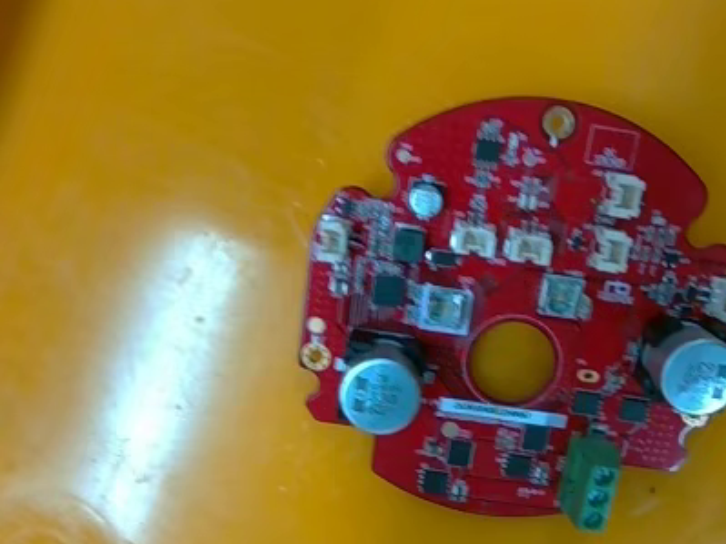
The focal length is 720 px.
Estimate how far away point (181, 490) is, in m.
0.165
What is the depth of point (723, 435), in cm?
16.4
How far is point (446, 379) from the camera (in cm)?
15.5
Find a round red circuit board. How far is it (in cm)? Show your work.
Location: (521, 315)
Edges: (495, 516), (559, 99)
Size in pixels = √((559 − 495)² + (516 − 99)²) = 422 px
Physical size ≈ 9.1 cm
Distance from the camera = focal length × physical size / size in pixels = 720 × 9.1 / 422 = 15.5 cm
